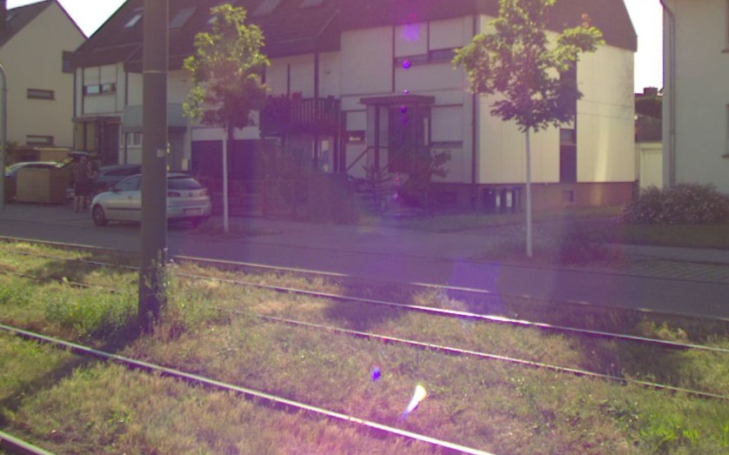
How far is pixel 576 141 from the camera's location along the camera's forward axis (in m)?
31.4

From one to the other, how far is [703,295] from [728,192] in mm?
12887

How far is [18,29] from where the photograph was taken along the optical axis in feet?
169

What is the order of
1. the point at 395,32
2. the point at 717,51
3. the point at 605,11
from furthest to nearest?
the point at 605,11
the point at 395,32
the point at 717,51

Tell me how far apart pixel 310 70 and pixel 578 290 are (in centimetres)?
2264

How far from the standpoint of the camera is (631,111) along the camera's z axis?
1368 inches

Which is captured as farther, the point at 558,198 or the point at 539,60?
the point at 558,198

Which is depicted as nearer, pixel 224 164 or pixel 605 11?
pixel 605 11

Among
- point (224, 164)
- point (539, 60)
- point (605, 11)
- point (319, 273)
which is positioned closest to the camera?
point (319, 273)

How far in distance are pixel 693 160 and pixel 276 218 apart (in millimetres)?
11332

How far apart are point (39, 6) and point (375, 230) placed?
4073cm

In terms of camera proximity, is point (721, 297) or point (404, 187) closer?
point (721, 297)

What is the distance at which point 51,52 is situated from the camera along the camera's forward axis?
52987mm

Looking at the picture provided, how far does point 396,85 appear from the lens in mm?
29124

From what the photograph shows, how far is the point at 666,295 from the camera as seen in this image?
401 inches

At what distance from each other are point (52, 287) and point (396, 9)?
1996 centimetres

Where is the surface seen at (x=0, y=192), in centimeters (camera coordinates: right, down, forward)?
(-1284, -125, 3109)

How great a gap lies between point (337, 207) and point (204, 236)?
4580 mm

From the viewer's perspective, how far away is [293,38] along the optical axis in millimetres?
30495

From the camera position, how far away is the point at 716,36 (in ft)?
71.1

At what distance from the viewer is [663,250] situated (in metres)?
15.5

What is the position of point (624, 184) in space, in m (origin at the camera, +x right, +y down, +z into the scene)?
(10.45, -1.71, 34.53)

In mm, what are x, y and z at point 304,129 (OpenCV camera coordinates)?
(-2121, -3404, 30524)
